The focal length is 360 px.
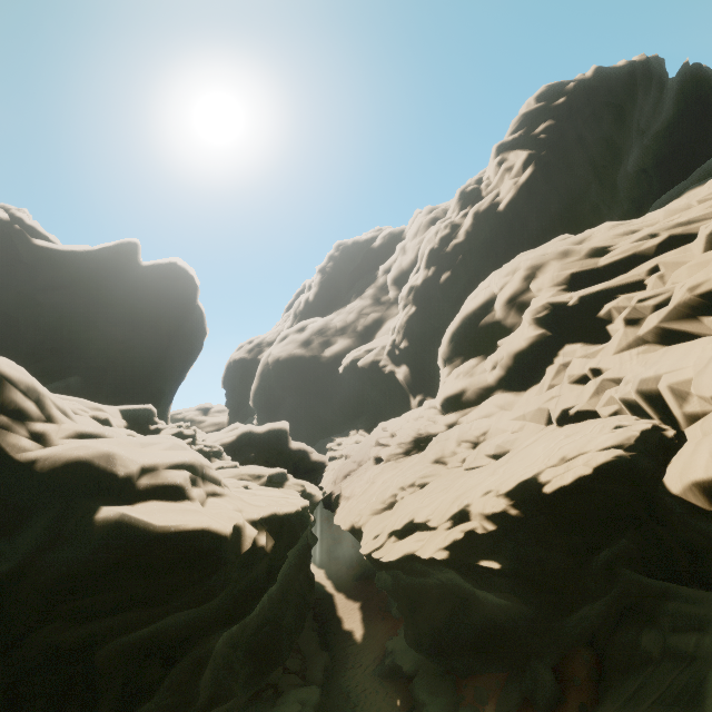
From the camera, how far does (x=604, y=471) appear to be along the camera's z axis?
33.3 feet

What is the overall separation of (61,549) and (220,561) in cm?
236

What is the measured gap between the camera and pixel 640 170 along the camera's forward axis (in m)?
44.3

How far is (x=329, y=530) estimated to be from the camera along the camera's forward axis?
167 ft

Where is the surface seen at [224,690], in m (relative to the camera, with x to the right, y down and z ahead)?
(-4.45, 11.28, 12.02)

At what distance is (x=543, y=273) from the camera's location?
877 inches

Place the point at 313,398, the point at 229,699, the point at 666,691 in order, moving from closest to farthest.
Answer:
the point at 666,691
the point at 229,699
the point at 313,398

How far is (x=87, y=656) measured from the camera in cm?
633

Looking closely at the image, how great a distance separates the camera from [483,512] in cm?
1166

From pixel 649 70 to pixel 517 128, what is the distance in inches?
567

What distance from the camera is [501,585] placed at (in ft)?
38.9

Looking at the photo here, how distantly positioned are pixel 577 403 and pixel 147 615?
56.3ft

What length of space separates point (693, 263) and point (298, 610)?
27.5 metres

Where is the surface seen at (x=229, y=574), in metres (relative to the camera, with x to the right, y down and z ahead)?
(-2.53, 4.38, 7.14)

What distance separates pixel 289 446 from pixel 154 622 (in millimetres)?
24878

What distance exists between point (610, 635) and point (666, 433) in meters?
10.1

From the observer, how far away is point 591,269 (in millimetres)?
19703

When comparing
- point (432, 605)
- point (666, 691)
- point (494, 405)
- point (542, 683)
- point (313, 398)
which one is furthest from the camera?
point (313, 398)

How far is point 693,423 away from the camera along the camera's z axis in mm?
10703

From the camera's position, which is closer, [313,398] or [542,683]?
[542,683]

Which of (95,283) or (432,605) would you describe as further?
(95,283)

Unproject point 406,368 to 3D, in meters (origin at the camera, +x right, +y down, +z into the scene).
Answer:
(7.03, 1.78, 49.44)

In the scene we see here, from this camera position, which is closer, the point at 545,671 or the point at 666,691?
the point at 666,691
